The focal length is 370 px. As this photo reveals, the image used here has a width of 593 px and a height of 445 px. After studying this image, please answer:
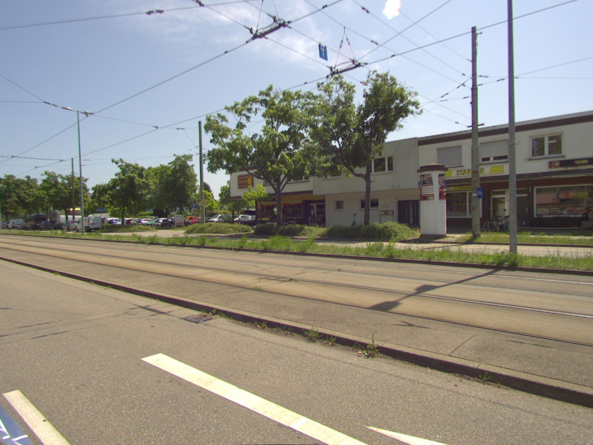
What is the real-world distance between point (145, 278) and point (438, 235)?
16.6 meters

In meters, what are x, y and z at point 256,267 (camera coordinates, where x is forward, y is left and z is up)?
(11.04, 1.21, -1.31)

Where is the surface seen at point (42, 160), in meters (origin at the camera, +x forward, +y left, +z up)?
(24.31, 17.17, 4.04)

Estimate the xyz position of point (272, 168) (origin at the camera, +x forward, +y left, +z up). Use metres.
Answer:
(27.15, 1.74, 3.87)

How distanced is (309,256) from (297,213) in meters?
32.7

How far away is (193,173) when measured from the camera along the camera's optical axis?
5015cm

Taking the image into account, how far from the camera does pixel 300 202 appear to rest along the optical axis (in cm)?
3854

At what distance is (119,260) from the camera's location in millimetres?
13697

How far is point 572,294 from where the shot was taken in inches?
264

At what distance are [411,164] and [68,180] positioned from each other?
179 ft

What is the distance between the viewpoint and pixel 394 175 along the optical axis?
97.3ft

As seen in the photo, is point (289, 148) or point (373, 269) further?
point (289, 148)

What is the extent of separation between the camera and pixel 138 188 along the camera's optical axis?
45.1 m

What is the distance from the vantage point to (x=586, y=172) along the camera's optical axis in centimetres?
2204

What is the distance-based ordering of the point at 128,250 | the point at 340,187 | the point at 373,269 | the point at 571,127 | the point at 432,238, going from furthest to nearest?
the point at 340,187 > the point at 571,127 > the point at 432,238 > the point at 128,250 > the point at 373,269

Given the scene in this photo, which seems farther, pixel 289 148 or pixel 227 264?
pixel 289 148

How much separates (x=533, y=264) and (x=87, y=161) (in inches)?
1098

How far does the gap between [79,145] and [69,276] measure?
2336 centimetres

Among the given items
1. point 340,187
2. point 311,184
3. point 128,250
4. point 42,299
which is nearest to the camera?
point 42,299

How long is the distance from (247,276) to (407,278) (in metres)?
3.88

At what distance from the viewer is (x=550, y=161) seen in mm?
23361

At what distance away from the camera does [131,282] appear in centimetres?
880

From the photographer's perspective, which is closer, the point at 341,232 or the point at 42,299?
the point at 42,299
